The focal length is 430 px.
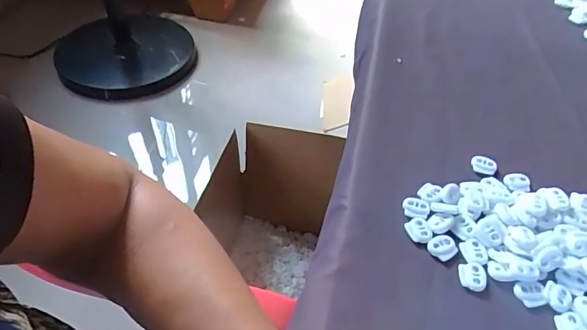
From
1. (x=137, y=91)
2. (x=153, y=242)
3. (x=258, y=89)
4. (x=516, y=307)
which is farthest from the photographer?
(x=258, y=89)

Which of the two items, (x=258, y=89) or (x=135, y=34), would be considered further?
(x=258, y=89)

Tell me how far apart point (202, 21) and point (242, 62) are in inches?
8.08

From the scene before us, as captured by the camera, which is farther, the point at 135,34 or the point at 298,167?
the point at 135,34

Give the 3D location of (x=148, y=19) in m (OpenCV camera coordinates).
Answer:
(-0.497, -0.497, 1.464)

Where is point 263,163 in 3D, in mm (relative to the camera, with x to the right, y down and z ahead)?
(-57, -3, 831)

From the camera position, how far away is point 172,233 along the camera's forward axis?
0.29m

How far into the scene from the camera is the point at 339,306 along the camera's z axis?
0.31 metres

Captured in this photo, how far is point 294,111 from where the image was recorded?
1.79 meters

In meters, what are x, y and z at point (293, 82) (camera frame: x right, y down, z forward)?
(-0.001, -0.321, 1.667)

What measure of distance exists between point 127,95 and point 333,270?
1.13 metres

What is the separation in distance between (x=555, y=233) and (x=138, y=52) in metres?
1.27

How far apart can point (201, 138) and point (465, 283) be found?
6.191ft

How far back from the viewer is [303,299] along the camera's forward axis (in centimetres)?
31.7

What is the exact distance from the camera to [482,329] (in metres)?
0.29

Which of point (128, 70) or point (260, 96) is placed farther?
point (260, 96)

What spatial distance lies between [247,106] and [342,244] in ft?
5.16

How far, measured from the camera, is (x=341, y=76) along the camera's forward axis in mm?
1600

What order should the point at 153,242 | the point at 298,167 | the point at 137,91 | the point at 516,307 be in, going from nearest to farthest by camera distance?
the point at 153,242, the point at 516,307, the point at 298,167, the point at 137,91

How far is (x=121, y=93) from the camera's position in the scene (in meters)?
1.26

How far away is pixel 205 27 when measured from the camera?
5.217 feet

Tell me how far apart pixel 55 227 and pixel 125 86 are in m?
1.10

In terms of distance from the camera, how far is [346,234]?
1.127 feet
